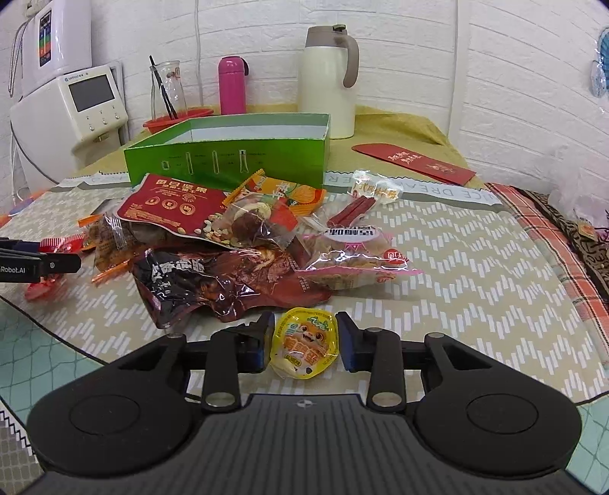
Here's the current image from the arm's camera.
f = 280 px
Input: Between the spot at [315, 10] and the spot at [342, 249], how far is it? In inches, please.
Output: 26.0 in
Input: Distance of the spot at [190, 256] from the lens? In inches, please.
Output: 8.5 in
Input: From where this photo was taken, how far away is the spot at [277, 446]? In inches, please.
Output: 1.7 in
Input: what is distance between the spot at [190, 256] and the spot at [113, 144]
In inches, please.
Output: 31.9 in
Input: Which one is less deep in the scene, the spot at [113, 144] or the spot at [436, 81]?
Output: the spot at [436, 81]
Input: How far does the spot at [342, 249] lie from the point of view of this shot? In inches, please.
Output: 7.6 in
